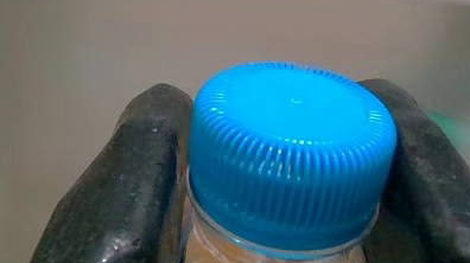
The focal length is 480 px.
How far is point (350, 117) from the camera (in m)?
0.070
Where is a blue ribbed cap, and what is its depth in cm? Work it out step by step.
Position in the image: (292, 141)
Edge pixels: (191, 141), (387, 173)
Apparent size = √((387 − 191)² + (173 − 141)²) = 199 px
True size ≈ 2.9 cm
Distance from the camera = focal length × true size / apparent size = 480 × 2.9 / 199 = 7.0 cm
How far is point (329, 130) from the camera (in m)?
0.067
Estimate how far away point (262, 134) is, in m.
0.065
